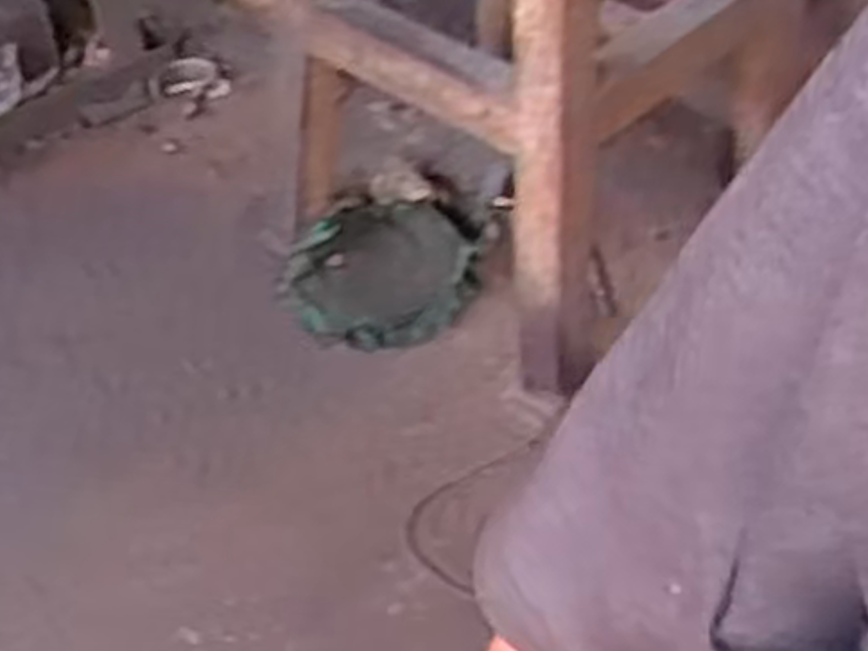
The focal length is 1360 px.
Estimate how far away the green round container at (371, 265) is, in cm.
147.7
